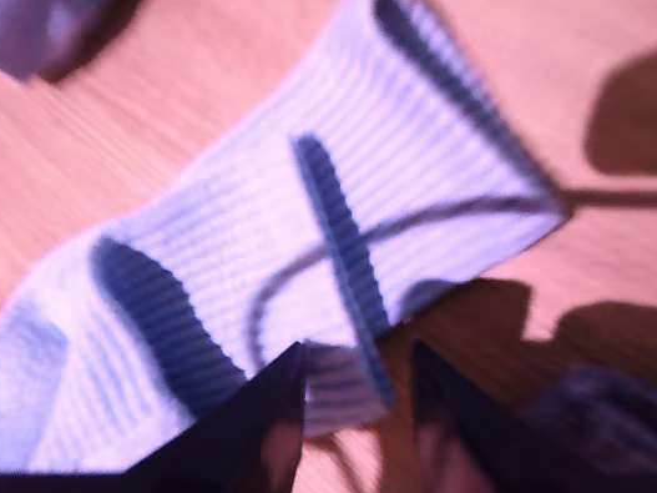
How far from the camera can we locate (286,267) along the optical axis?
0.136 m

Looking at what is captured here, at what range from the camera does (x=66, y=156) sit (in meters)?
0.174

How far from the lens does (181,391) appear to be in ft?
0.479

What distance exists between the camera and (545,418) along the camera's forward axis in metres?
0.111

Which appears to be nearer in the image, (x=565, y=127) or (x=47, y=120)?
(x=565, y=127)

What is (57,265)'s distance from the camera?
16.2 cm

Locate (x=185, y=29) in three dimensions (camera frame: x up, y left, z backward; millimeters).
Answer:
(60, 39, -157)

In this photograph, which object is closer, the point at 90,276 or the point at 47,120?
the point at 90,276

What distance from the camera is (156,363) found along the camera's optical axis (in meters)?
0.146

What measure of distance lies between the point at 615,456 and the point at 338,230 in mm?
74

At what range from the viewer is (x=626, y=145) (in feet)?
0.392

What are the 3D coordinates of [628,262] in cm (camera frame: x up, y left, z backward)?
(-0.4, -6.5, -12.0)

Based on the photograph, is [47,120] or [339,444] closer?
[339,444]

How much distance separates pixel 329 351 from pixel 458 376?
0.033 meters

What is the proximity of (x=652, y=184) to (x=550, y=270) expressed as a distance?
2.8cm

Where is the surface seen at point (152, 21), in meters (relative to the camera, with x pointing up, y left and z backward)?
(0.063, 0.049, -0.161)

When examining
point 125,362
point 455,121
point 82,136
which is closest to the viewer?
point 455,121

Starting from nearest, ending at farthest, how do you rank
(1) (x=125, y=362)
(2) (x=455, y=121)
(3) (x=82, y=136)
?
(2) (x=455, y=121), (1) (x=125, y=362), (3) (x=82, y=136)

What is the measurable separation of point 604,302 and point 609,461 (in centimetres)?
3.3

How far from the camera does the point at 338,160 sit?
0.136m

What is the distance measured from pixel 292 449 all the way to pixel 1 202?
0.132 m

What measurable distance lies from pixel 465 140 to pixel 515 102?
18mm

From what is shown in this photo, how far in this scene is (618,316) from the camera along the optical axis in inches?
4.79
